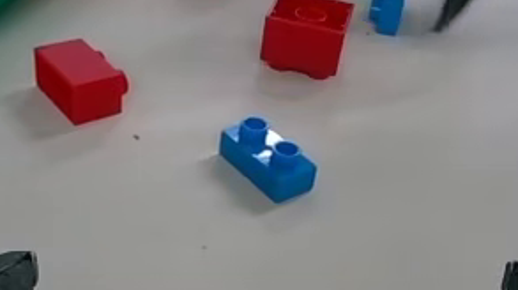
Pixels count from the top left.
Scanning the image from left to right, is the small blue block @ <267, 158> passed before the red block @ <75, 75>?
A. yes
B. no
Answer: B. no
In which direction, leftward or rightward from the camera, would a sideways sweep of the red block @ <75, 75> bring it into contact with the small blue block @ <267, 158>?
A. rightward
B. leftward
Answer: A. rightward
